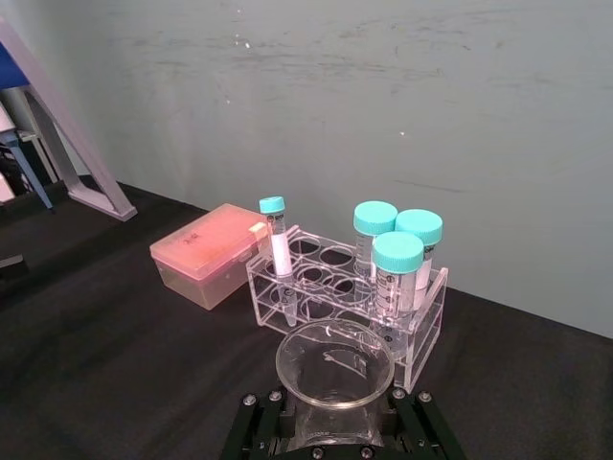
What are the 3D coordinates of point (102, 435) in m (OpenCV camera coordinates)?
(-0.157, 0.158, 0.288)

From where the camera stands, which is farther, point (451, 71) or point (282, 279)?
point (451, 71)

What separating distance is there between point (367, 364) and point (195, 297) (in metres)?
0.287

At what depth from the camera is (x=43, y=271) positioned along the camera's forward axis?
0.475 m

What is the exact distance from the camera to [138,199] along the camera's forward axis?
628mm

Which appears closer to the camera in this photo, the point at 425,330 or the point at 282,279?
the point at 425,330

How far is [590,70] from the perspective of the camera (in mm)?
460

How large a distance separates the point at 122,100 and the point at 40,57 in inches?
15.93

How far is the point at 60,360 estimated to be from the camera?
35.3 cm

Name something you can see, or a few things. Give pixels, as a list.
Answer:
- rack (347, 288)

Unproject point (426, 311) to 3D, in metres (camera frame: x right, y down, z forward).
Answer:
(0.088, 0.059, 0.275)

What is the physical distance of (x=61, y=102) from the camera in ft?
1.627

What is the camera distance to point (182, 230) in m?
0.432

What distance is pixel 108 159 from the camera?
127.7cm

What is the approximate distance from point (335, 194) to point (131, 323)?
1.621ft

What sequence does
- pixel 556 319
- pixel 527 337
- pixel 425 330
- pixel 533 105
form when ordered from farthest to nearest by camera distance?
pixel 556 319 → pixel 533 105 → pixel 527 337 → pixel 425 330

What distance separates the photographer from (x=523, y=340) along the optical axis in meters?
0.325

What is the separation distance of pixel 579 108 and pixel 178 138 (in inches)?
34.06
